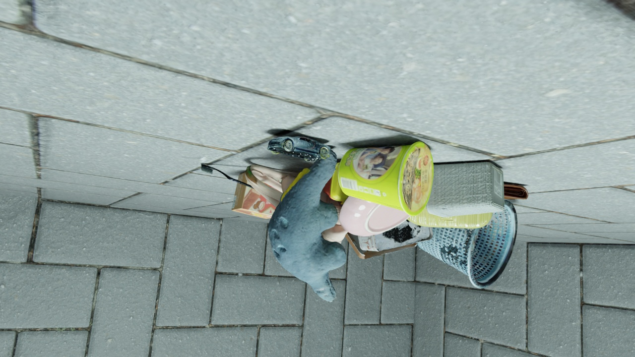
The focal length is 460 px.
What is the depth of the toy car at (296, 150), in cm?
70.7
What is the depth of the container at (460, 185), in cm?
81.4
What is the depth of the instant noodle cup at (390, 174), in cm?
71.7
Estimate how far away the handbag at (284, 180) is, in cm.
95.2
